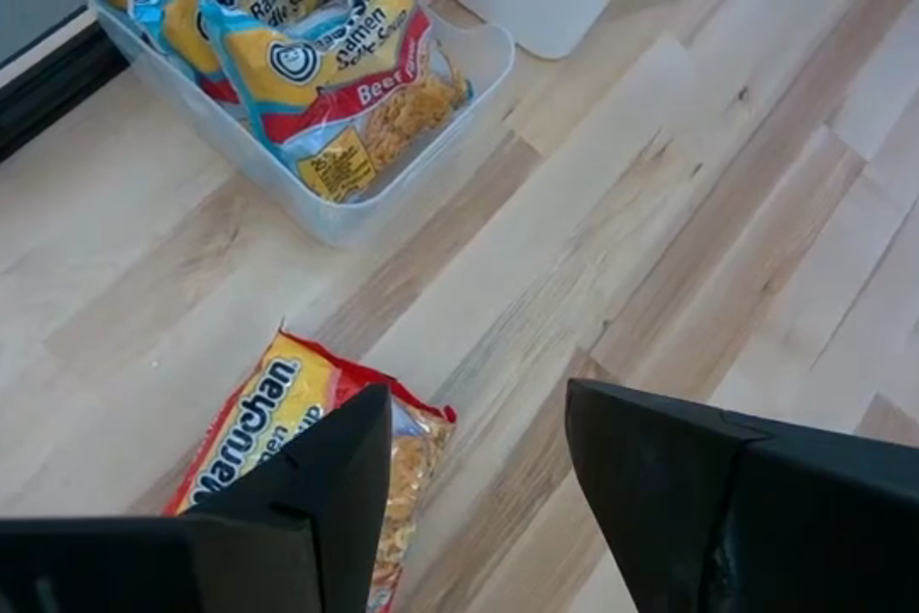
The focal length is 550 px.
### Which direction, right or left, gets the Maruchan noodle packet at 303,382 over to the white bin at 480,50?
right

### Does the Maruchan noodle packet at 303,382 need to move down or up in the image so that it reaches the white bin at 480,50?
up

